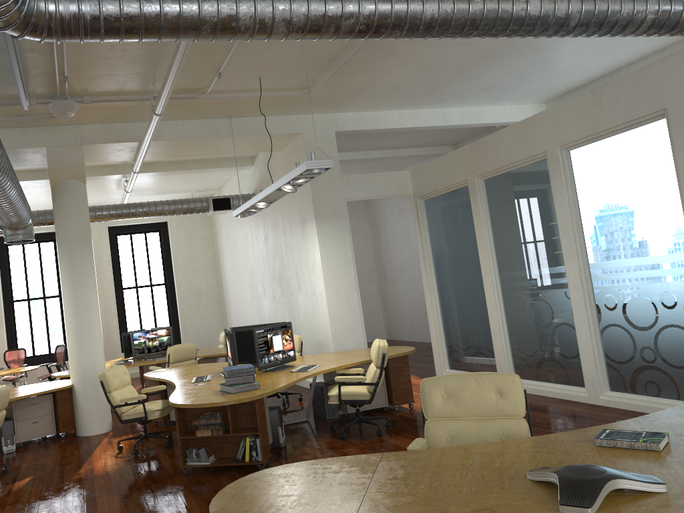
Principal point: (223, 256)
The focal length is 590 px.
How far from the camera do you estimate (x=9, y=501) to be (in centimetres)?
574

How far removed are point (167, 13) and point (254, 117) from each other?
5.63 meters

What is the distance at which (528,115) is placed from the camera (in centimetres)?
1042

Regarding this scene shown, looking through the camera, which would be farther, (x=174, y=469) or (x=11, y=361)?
(x=11, y=361)

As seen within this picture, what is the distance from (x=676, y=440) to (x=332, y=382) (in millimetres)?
5102

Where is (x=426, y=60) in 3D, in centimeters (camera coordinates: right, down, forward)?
(264, -255, 771)

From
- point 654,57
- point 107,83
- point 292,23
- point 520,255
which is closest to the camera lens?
point 292,23

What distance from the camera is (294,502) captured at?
2635 mm

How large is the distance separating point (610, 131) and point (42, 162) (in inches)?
295

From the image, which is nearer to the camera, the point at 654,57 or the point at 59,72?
the point at 59,72

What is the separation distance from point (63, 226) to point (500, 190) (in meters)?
6.09

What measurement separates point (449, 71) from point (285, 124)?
2.47 meters

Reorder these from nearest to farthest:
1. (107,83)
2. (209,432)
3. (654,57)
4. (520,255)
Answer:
(209,432)
(107,83)
(520,255)
(654,57)

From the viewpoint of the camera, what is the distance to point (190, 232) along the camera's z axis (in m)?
15.9

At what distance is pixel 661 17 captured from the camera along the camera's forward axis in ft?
15.2

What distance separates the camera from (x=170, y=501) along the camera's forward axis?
5.14m

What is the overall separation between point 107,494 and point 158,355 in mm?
5904

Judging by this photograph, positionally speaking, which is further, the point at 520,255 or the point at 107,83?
the point at 520,255

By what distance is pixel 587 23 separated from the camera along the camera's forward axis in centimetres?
450

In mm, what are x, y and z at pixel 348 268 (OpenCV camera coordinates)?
(1960, 184, 9310)

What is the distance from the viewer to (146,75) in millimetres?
7050

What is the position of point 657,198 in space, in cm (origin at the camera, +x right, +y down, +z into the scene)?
(425, -57, 580)

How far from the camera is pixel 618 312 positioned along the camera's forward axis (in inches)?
250
